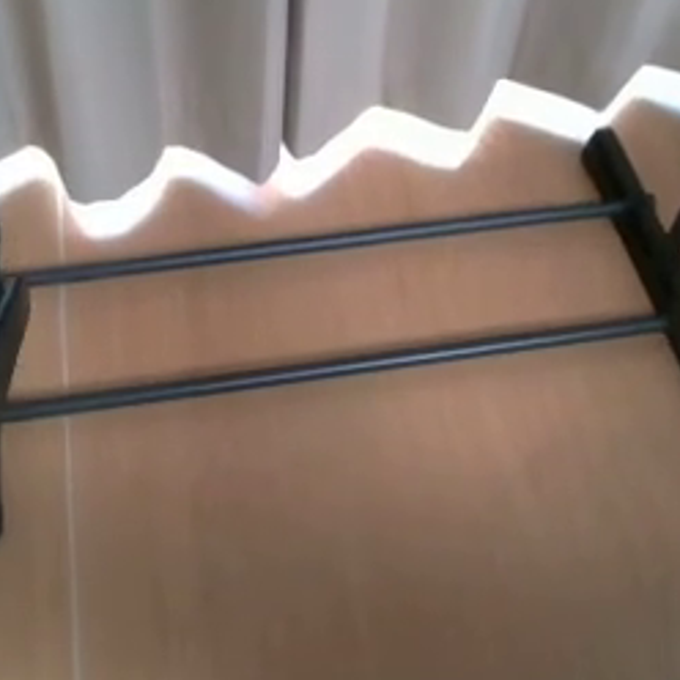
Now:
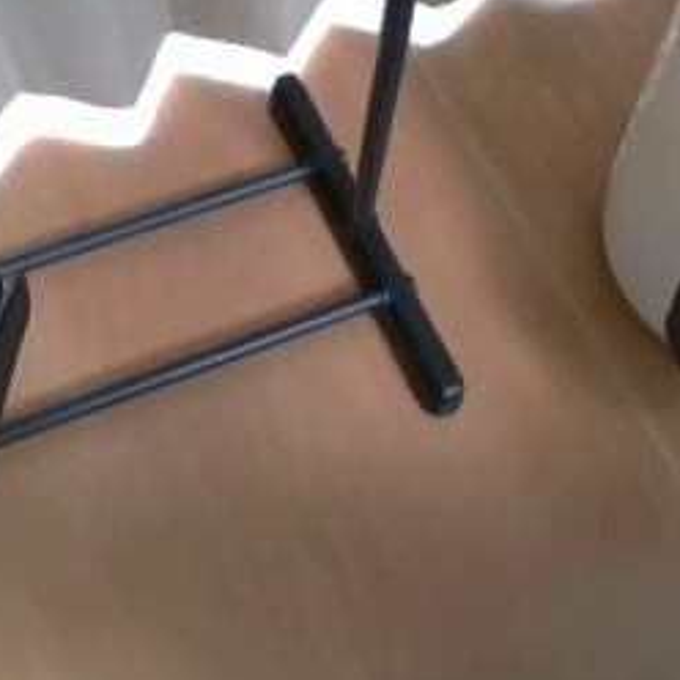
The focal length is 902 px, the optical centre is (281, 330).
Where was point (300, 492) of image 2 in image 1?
[590, 469]
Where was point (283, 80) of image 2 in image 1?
[601, 132]
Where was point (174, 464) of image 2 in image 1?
[478, 423]
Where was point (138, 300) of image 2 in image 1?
[456, 287]
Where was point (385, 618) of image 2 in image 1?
[663, 590]
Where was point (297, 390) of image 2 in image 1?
[592, 386]
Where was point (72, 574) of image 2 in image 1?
[383, 493]
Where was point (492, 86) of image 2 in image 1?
out of view
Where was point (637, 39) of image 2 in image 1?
out of view
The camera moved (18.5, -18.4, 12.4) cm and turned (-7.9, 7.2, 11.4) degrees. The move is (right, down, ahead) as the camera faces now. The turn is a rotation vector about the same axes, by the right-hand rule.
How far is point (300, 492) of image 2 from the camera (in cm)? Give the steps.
Match in image 1: (590, 469)
Lens distortion: small
With the camera's turn undone = (590, 469) rotated by (7.9, -7.2, -11.4) degrees = (475, 292)
Shift in y = 292 - 492 = -200 px
Pixels from centre = 292 - 330 = -38 px
Depth = (focal length · move down - pixels from centre · move ahead) / shift = (902 · (-18.4) - (-38) · 12.4) / (-200) = (-16596.8 - (-471.2)) / (-200) = -16125.6 / (-200) = 80.6 cm
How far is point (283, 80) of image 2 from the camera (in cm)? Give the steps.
Match in image 1: (601, 132)
Lens distortion: small
With the camera's turn undone = (601, 132) rotated by (7.9, -7.2, -11.4) degrees = (432, -44)
Shift in x = 432 - 283 = 149 px
Pixels from centre = 432 - 281 = 151 px
Depth = (focal length · move right - pixels from centre · move ahead) / shift = (902 · 18.5 - 151 · 12.4) / 149 = (16687 - 1872.4) / 149 = 14814.6 / 149 = 99.4 cm
